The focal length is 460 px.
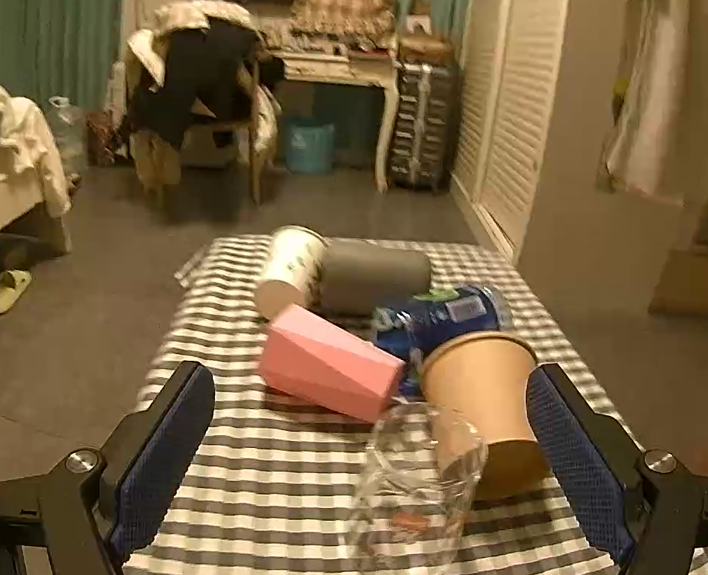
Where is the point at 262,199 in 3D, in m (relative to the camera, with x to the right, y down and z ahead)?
(-0.450, -0.425, 2.190)

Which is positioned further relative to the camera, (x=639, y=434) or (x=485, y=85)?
(x=485, y=85)

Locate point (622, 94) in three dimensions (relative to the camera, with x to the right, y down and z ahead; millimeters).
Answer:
(823, -575, 1136)

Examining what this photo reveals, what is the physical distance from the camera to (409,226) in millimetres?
2070

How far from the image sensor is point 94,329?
117.3cm

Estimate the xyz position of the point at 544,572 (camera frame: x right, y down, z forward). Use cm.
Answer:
(11.4, 17.9, 22.5)

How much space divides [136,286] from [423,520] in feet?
4.70

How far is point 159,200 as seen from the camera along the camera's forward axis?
1944 millimetres

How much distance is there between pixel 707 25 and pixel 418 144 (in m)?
1.61

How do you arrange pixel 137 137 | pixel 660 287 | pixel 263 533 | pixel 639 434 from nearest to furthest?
pixel 263 533, pixel 639 434, pixel 660 287, pixel 137 137

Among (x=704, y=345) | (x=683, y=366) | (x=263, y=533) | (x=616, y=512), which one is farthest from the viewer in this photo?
(x=704, y=345)

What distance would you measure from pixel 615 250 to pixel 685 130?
0.48 metres

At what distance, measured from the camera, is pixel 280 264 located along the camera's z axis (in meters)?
0.42

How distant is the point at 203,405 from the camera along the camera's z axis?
0.11 meters

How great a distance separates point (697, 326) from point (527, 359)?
1710 mm

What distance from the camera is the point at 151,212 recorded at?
1932mm

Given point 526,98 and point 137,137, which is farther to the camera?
point 137,137

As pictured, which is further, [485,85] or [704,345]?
[485,85]

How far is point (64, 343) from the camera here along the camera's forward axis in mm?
1099

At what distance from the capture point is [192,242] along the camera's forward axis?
1.72 metres

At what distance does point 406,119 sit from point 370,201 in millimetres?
484

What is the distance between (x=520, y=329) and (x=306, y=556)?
32.5 cm

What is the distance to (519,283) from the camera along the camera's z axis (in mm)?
551
